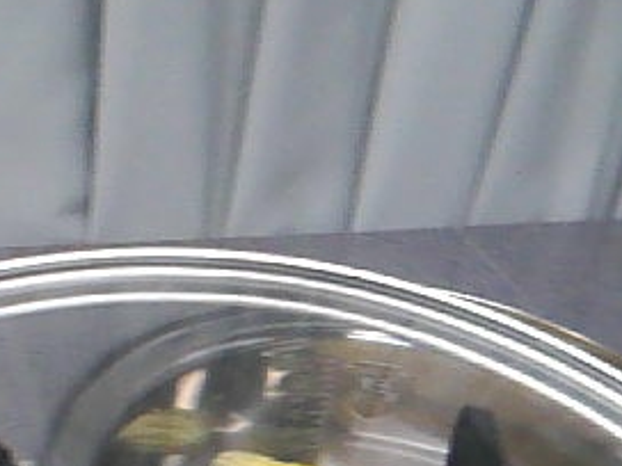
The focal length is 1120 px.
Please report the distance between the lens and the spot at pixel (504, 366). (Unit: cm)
Roughly 20.6 cm from the viewpoint.
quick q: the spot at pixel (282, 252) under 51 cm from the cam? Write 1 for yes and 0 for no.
0
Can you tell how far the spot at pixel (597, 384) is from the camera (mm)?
It's about 201 mm away.
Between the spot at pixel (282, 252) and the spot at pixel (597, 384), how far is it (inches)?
It's about 22.6 in.
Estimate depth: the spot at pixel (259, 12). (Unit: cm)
70.7 cm from the camera.
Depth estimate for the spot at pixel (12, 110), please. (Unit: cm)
Estimated at 67.9 cm.
